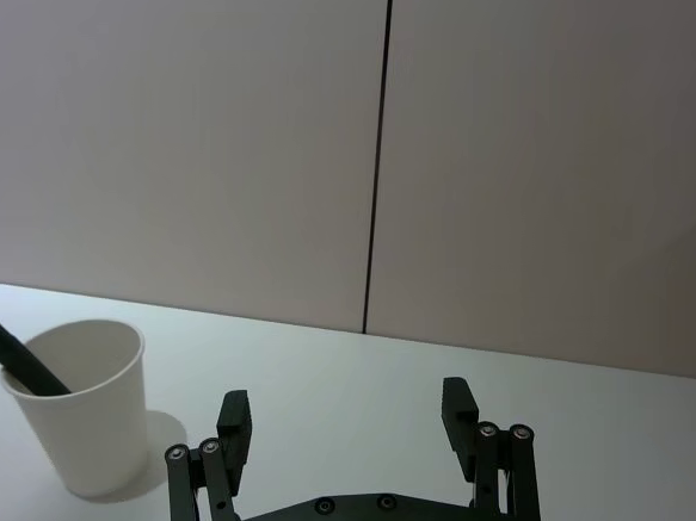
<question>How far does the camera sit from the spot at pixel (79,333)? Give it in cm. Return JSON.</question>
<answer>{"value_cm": 34.1}</answer>
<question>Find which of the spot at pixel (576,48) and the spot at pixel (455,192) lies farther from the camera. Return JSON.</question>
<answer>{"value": "spot at pixel (455,192)"}</answer>
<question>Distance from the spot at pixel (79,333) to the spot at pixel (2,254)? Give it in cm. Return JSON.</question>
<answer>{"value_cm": 32.2}</answer>
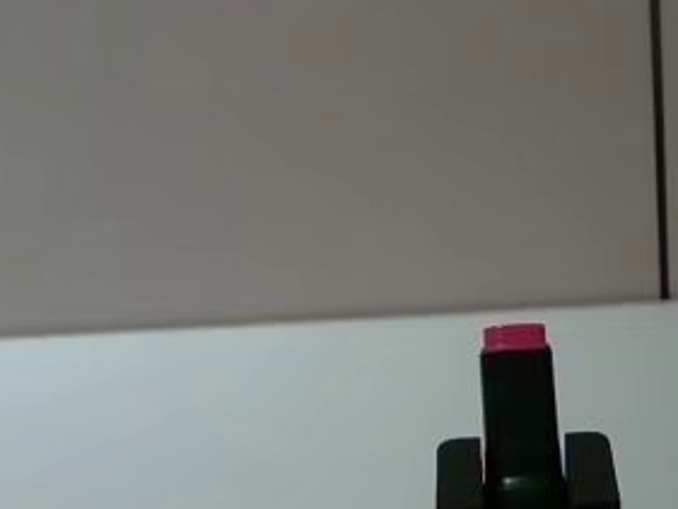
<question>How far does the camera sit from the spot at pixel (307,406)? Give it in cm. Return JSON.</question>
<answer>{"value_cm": 40.9}</answer>
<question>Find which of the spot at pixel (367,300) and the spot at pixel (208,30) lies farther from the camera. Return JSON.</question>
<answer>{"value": "spot at pixel (367,300)"}</answer>
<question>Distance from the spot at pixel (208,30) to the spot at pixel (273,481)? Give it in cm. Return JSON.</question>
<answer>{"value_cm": 17.8}</answer>
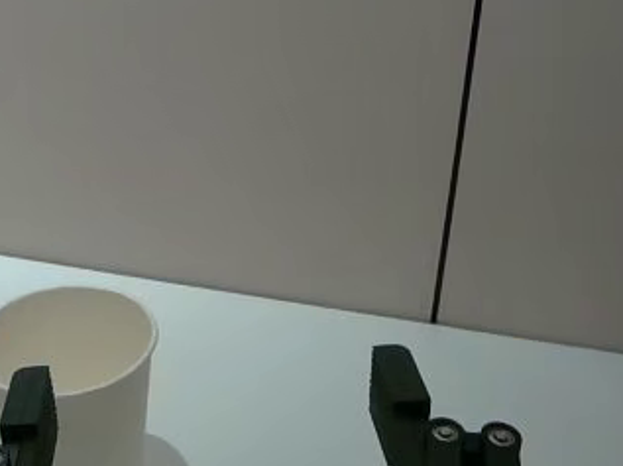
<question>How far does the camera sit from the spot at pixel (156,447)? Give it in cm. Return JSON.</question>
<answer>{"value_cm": 46.3}</answer>
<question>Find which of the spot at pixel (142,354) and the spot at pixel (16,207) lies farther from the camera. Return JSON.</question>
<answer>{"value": "spot at pixel (16,207)"}</answer>
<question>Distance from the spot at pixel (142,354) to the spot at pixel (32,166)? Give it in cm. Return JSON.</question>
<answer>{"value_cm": 26.7}</answer>
